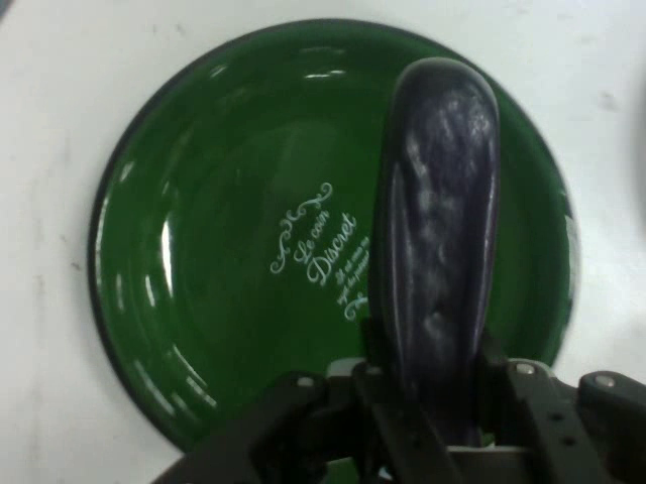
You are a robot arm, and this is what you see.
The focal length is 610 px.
[request] Please report the distance between the lens and pixel [45, 69].
A: 12in
B: 6in
C: 27in
D: 3in
[reply] A
[request] Please report the distance between the lens and the eggplant located at [437, 212].
A: 2in
B: 11in
C: 3in
D: 6in
[reply] D
[request] Please report the distance between the lens and pixel [383, 48].
A: 17in
B: 12in
C: 33in
D: 23in
[reply] B
[request] Please report the distance between the lens and pixel [541, 163].
A: 20in
B: 11in
[reply] B
